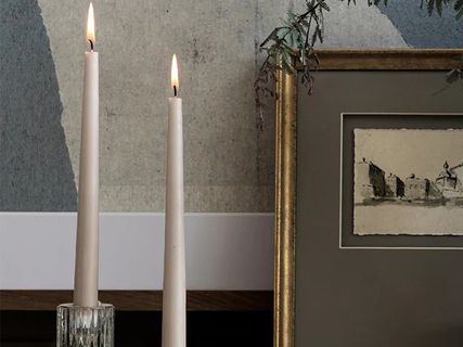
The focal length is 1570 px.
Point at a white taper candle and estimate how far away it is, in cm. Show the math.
Position in the image: (88, 179)
Endpoints: (86, 305), (92, 5)
Apparent size = √((92 − 86)² + (305 − 5)²) = 300 px
Real size ≈ 25.8 cm
Depth = focal length × real size ÷ apparent size = 1570 × 25.8 ÷ 300 = 135.0 cm
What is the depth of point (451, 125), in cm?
154.7
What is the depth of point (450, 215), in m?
1.536
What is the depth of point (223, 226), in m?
1.604
